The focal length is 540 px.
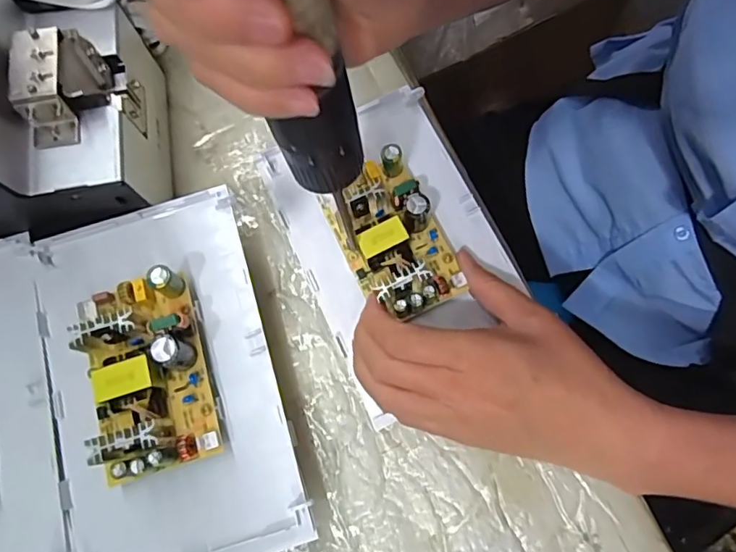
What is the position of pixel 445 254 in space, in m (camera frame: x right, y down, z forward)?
(0.048, -0.013, 0.333)

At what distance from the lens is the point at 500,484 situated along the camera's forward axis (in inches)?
12.26

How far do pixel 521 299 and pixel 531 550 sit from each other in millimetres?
138

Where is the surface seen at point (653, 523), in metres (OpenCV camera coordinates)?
(0.158, 0.137, 0.306)

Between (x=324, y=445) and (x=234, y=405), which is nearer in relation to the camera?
(x=234, y=405)

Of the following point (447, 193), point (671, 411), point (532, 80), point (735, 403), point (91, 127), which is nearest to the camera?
point (671, 411)

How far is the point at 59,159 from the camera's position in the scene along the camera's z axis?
301 mm

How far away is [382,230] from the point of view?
1.053ft

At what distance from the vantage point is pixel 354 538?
0.308m

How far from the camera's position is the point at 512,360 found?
0.904ft

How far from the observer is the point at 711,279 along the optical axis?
411mm

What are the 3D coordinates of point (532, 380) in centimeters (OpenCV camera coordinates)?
(8.2, 5.2, 27.3)

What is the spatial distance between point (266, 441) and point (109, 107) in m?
0.208

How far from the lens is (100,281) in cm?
31.5

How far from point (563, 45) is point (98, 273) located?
80.2 centimetres

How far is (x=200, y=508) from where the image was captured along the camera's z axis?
28.0 centimetres

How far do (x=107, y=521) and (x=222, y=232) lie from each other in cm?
16.4

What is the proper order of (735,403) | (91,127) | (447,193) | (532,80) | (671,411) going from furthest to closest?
(532,80) > (735,403) > (447,193) > (91,127) > (671,411)

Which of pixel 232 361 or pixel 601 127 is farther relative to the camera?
pixel 601 127

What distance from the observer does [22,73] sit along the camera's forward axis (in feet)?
0.939

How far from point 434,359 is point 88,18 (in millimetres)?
292

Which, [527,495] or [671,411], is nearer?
[671,411]

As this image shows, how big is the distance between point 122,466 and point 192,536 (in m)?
0.053
